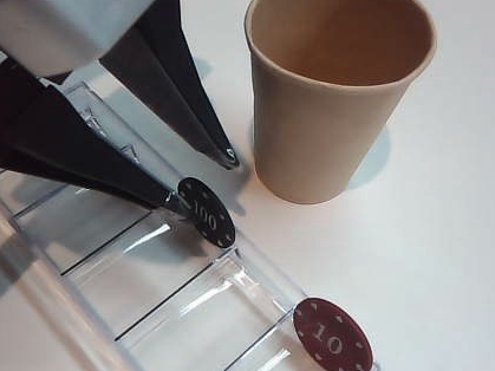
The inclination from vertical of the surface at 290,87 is 8 deg.
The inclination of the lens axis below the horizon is 55 deg.
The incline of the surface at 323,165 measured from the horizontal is 85 deg.
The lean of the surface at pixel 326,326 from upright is 12 deg.
